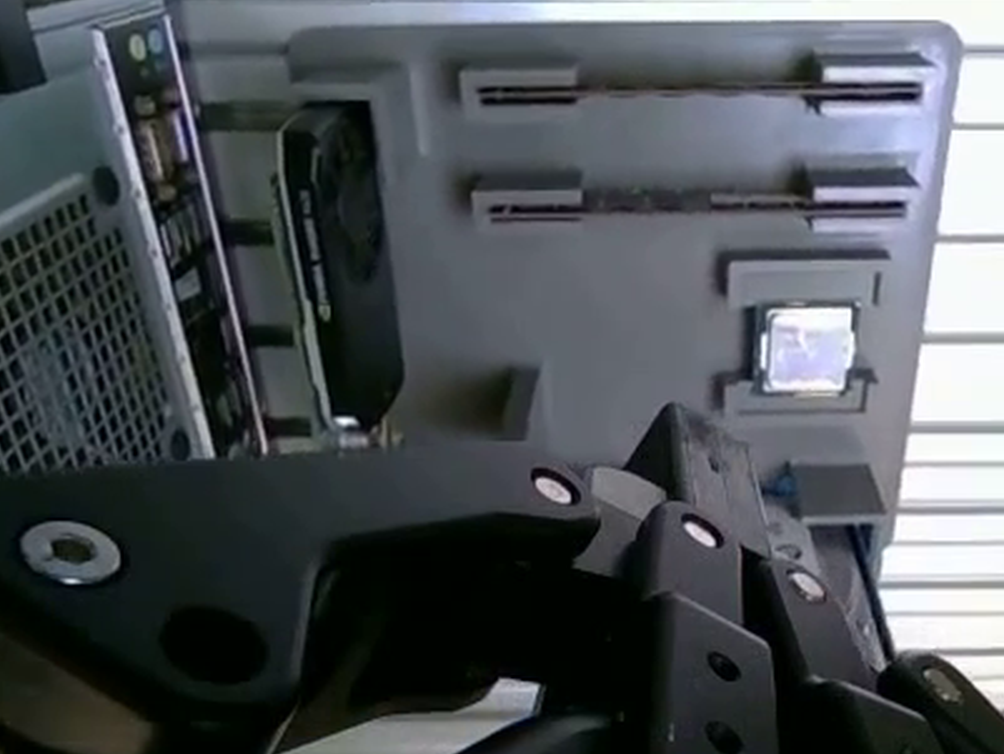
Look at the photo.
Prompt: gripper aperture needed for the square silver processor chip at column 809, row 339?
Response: Probably around 3.4 cm.

